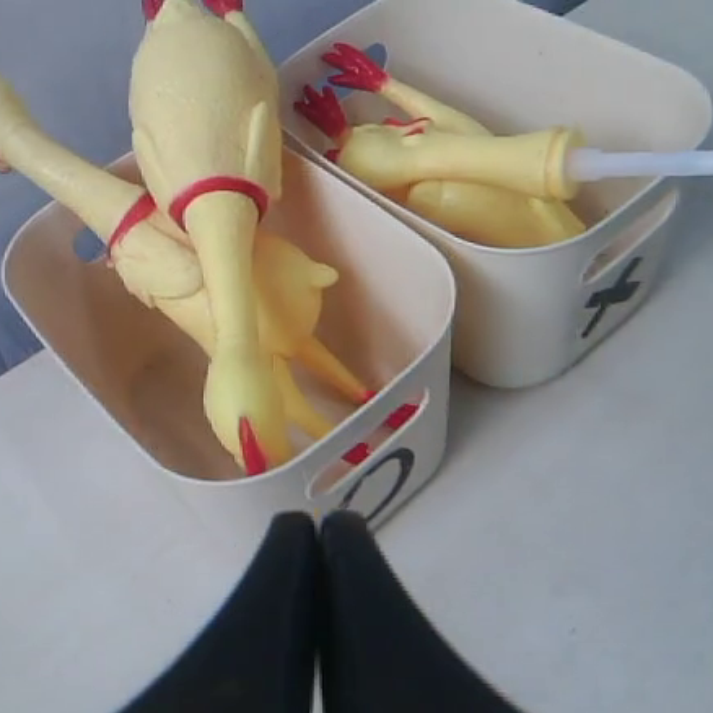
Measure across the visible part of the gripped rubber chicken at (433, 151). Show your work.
Actual size ~ 19.1 cm
Edge pixels: (301, 99), (568, 205)
Size in pixels = sqrt((568 - 301)**2 + (205 - 99)**2) = 287 px
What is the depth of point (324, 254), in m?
0.500
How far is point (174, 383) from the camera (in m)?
0.572
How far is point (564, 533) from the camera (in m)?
0.459
